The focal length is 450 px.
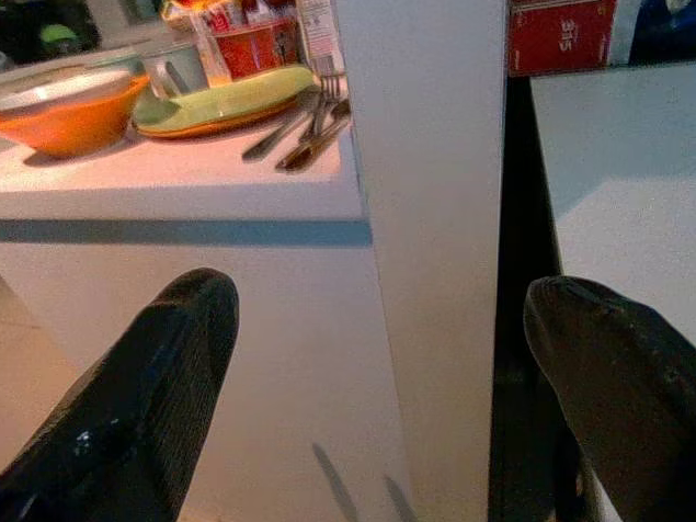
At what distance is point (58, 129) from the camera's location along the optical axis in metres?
0.463

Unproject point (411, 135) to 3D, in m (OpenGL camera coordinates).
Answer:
(0.039, 0.078, -0.274)

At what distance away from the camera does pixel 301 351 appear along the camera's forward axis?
1.501 feet

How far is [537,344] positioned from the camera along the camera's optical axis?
10.0 centimetres

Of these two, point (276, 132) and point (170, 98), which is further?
point (170, 98)

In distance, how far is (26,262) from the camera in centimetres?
51.2

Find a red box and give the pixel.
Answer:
(561, 36)

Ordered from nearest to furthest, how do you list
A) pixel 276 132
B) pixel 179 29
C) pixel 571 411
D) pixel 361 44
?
pixel 571 411 < pixel 361 44 < pixel 276 132 < pixel 179 29

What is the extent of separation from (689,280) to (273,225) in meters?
0.290

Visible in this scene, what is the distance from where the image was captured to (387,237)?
1.078 ft

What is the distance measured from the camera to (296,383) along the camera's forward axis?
1.624 ft

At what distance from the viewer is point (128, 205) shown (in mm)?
392

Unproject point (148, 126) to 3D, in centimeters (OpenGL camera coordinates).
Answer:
(-22.6, 15.2, -49.6)

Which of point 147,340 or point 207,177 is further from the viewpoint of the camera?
point 207,177

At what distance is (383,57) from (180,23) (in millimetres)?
639

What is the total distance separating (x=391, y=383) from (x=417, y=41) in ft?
1.040

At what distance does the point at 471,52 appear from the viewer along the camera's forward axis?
23.7 cm

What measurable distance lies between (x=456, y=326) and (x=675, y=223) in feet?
0.579
